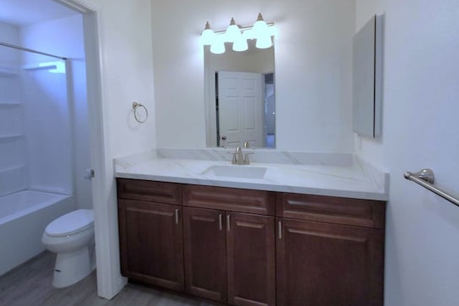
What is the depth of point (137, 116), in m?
1.973
